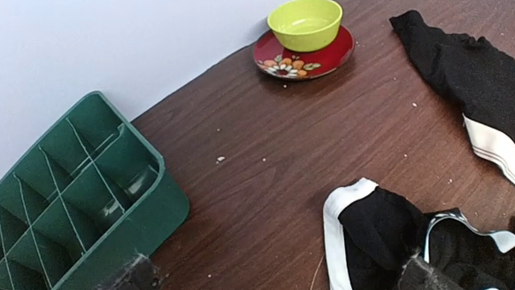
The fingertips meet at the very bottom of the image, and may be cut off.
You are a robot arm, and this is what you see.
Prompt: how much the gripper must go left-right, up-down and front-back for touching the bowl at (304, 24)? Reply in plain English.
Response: Move the gripper 4.5 centimeters right, 4.3 centimeters up and 43.6 centimeters forward.

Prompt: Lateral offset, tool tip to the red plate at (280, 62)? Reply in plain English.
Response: 0.5 centimeters right, roughly.

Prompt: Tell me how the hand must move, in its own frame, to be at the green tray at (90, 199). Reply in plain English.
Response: Using the gripper's own axes, the move from the fingertips to the green tray at (90, 199) is 23.1 centimeters left, 12.8 centimeters down and 18.3 centimeters forward.

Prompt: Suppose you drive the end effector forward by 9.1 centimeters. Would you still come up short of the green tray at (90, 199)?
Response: yep

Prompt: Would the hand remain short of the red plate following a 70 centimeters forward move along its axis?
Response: nope

